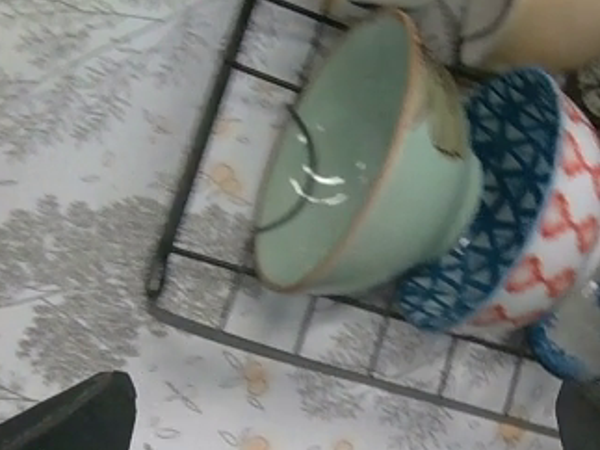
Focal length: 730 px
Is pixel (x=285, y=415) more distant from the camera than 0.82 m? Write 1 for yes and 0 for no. 0
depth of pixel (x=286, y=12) Around 0.38 m
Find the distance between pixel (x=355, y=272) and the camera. Around 0.27 m
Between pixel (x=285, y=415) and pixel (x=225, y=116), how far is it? Around 0.15 m
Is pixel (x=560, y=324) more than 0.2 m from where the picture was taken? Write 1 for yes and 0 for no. 1
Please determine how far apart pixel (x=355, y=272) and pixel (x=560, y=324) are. Around 0.14 m
